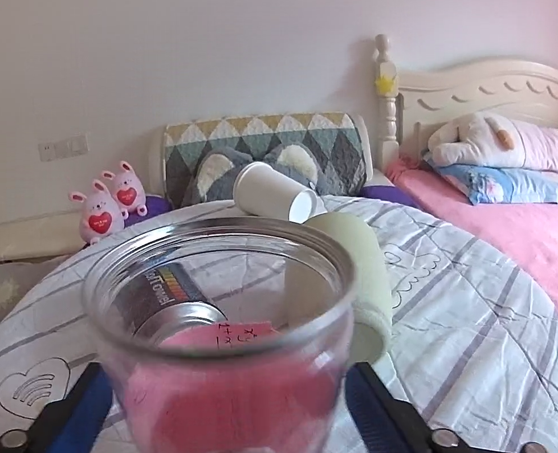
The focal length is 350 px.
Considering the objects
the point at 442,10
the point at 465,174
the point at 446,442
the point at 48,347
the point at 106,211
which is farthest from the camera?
the point at 442,10

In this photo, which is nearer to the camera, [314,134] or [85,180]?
[314,134]

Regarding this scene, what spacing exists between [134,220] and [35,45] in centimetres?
100.5

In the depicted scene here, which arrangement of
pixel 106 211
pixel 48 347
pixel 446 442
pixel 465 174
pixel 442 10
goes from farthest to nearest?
pixel 442 10
pixel 465 174
pixel 106 211
pixel 48 347
pixel 446 442

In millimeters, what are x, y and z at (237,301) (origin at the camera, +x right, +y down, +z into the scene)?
(-34, 63, 290)

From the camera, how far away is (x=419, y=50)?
1.19 metres

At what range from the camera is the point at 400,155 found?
129.9cm

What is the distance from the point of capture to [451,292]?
0.29 meters

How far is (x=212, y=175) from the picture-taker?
1039mm

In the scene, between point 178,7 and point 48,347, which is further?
point 178,7

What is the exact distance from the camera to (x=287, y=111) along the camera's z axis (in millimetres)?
1271

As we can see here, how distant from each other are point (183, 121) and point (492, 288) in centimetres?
121.2

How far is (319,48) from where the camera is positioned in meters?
1.19

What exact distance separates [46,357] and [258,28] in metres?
1.26

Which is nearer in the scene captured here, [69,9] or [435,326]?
[435,326]

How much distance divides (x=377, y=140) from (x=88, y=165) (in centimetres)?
116.3

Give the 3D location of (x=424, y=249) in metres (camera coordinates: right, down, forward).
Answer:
(0.164, 0.021, 0.370)

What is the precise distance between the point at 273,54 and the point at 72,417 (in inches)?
51.78

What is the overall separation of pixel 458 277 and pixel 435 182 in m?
0.92

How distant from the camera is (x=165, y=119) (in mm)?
1258

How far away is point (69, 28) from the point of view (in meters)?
1.07

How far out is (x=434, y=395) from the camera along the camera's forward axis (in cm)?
18.4

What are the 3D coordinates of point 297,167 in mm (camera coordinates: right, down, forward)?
(58, -177, 1041)
